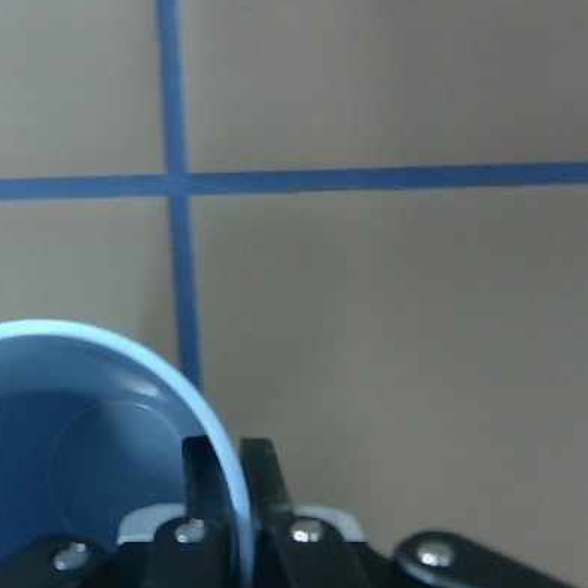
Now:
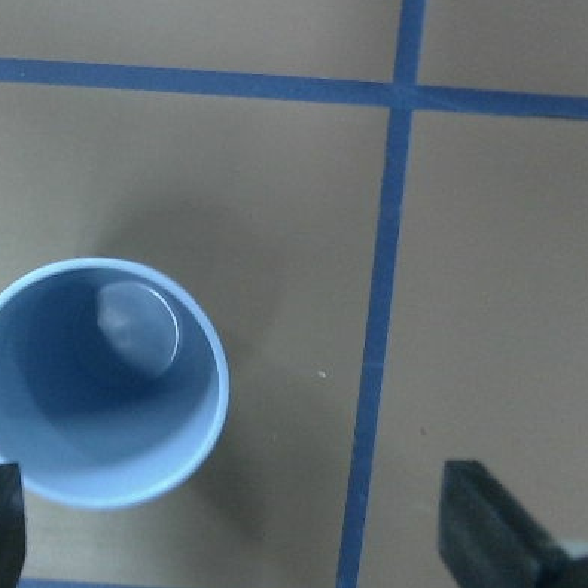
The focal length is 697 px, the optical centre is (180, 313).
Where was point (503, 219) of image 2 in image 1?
[290, 286]
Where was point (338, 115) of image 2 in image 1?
[122, 207]
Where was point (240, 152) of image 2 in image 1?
[36, 250]
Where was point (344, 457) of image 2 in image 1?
hidden
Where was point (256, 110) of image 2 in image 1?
[46, 211]
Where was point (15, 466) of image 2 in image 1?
on the gripper
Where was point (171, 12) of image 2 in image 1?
out of view
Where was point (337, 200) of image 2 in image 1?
[131, 284]
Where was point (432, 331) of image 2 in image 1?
[238, 399]
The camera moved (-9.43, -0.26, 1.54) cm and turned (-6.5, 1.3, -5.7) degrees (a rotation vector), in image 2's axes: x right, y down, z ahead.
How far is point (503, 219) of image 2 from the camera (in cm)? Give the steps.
Match in image 1: (290, 286)
Lens distortion: small
With the camera's turn undone = (290, 286) rotated by (6.5, -1.3, 5.7) degrees = (281, 217)
Shift in x = 281 - 503 = -222 px
Pixels from centre = 281 - 180 = 101 px
Depth = (focal length * move right - pixels from centre * move ahead) / shift = (697 * (-9.43) - 101 * 1.54) / (-222) = (-6572.71 - 155.54) / (-222) = -6728.25 / (-222) = 30.3 cm
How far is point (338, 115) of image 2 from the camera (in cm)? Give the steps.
Match in image 1: (122, 207)
Lens distortion: small
With the camera's turn undone = (122, 207) rotated by (6.5, -1.3, 5.7) degrees = (120, 118)
Shift in x = 120 - 338 = -218 px
Pixels from centre = 120 - 180 = -60 px
Depth = (focal length * move right - pixels from centre * move ahead) / shift = (697 * (-9.43) - (-60) * 1.54) / (-218) = (-6572.71 - (-92.4)) / (-218) = -6480.31 / (-218) = 29.7 cm
